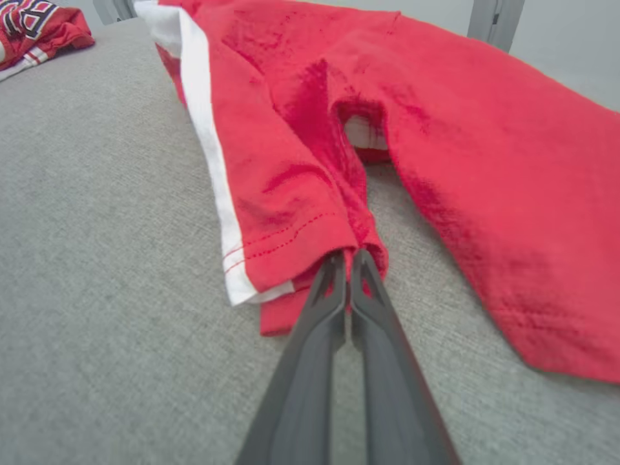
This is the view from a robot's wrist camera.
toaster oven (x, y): no toaster oven visible
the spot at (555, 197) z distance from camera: 4.7 in
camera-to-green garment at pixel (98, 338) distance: not in this picture
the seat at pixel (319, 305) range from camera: can't see any seat
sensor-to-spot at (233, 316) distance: 5.1 in
